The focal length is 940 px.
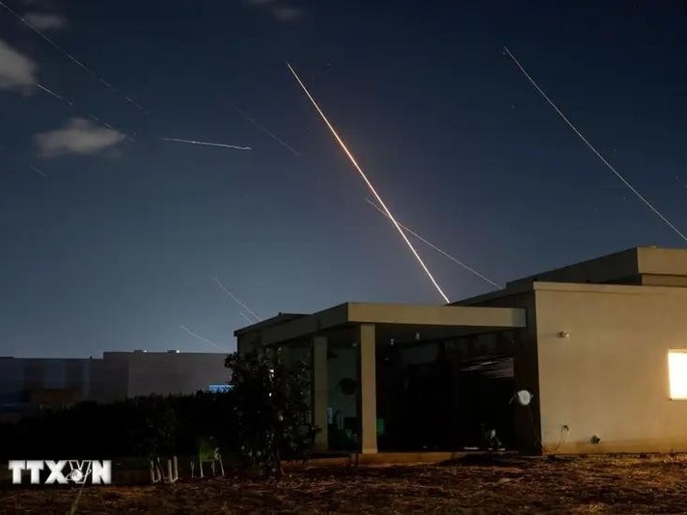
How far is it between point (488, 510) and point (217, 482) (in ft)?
17.8

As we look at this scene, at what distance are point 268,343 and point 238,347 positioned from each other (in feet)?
16.3

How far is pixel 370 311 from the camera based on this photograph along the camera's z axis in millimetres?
19268

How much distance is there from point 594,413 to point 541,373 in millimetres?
1451

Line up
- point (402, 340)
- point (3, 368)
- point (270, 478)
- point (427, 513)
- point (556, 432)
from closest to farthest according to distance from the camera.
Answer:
1. point (427, 513)
2. point (270, 478)
3. point (556, 432)
4. point (402, 340)
5. point (3, 368)

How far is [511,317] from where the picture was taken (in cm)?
1989

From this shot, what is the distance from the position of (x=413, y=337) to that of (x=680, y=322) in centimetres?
615

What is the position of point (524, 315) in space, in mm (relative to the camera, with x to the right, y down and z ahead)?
(3833, 1238, 19907)

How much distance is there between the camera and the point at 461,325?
19.8 meters

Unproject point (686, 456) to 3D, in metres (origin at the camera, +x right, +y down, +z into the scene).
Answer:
(6.99, 4.06, 19.17)

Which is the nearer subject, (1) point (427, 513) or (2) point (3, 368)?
(1) point (427, 513)

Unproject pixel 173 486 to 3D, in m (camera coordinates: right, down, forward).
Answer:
(-2.76, 3.71, 15.19)

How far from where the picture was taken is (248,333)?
2777cm

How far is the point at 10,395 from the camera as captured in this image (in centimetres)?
4624

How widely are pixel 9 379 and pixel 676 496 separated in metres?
39.7

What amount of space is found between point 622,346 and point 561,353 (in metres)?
1.49

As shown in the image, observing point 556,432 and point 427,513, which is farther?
point 556,432

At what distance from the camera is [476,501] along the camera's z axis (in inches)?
507

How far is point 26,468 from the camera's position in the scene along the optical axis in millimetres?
15642

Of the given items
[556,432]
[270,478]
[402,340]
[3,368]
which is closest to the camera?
[270,478]

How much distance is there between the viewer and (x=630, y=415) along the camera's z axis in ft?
65.0

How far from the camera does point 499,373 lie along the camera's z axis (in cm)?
2123
